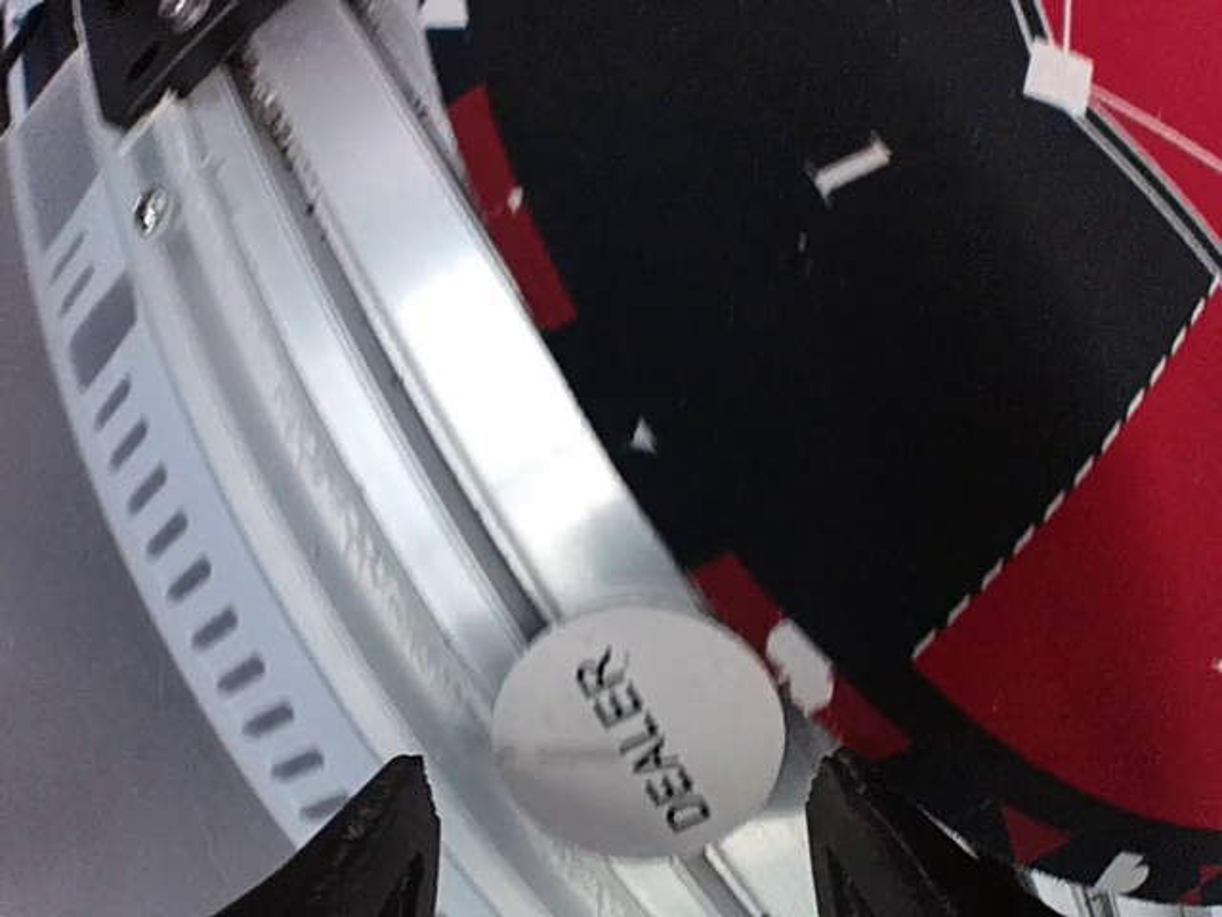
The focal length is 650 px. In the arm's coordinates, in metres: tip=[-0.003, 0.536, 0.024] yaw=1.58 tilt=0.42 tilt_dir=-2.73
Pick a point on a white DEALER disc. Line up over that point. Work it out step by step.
White DEALER disc: pixel (638, 721)
Going straight down, the gripper lands at: (631, 763)
Error right in the image ~ 0.001 m
Error up in the image ~ 0.008 m
Image right, in the arm's axes = (cos(yaw), sin(yaw)) = (cos(1.58), sin(1.58)) = (-0.009, 1.000)
Image up, in the arm's axes = (-sin(yaw), cos(yaw)) = (-1.000, -0.009)
Move = error right * image right + error up * image up = 0.001 * (-0.009, 1.000) + 0.008 * (-1.000, -0.009) = (-0.008, 0.001) m
Goal = tip + move = (-0.003, 0.536) + (-0.008, 0.001) = (-0.011, 0.537) m
Distance to move = sqrt((-0.008)**2 + 0.001**2) = 0.008 m
Lined up already (within 0.02 m)? 0.008 < 0.02, so yes
